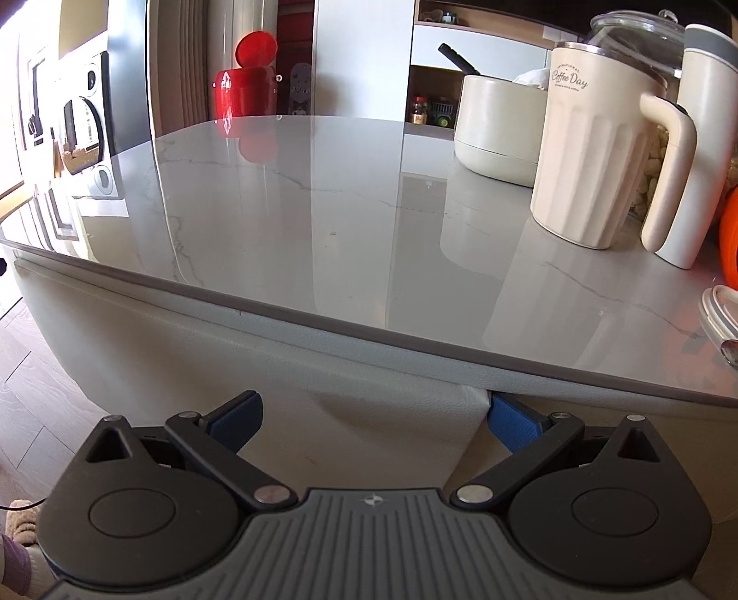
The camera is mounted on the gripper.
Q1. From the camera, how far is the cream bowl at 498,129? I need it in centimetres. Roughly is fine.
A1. About 27 cm.

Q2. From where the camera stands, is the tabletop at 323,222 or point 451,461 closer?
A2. Point 451,461.

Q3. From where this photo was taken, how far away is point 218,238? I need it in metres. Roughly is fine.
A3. About 0.18 m.

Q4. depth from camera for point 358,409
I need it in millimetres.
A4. About 138 mm.

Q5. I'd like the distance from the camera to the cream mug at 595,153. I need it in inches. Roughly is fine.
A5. About 6 in.

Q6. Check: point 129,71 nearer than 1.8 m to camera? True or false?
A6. True.

